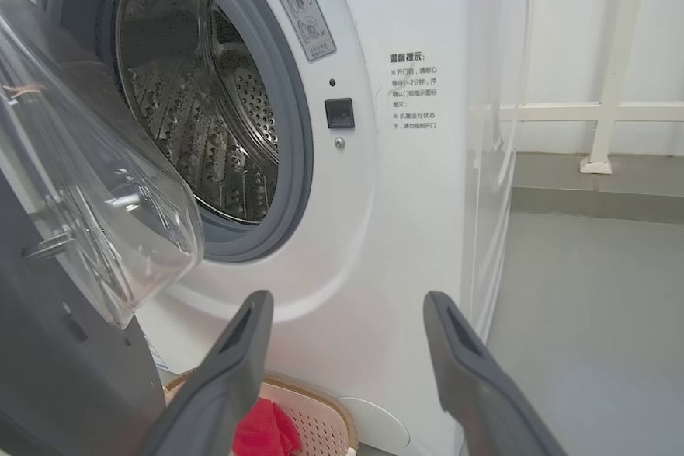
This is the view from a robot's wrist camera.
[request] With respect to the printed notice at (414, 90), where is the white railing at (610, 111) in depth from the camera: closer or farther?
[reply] farther
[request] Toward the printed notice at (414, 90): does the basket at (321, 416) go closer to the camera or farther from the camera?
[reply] closer
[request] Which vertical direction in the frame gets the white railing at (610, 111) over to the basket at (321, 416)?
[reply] down
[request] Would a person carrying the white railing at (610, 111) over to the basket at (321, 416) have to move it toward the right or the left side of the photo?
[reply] left
